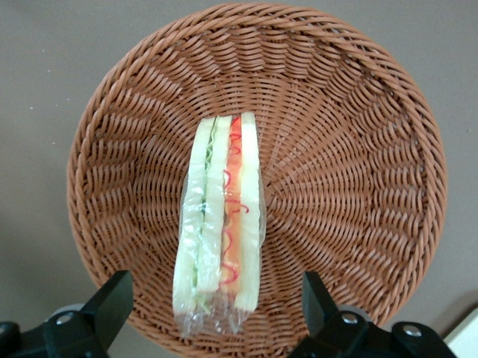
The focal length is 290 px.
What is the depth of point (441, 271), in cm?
28.9
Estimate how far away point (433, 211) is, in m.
0.22
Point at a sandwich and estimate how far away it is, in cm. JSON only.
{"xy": [220, 224], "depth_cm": 17.9}
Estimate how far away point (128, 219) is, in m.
0.27
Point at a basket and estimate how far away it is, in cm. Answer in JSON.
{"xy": [358, 149], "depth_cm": 25.7}
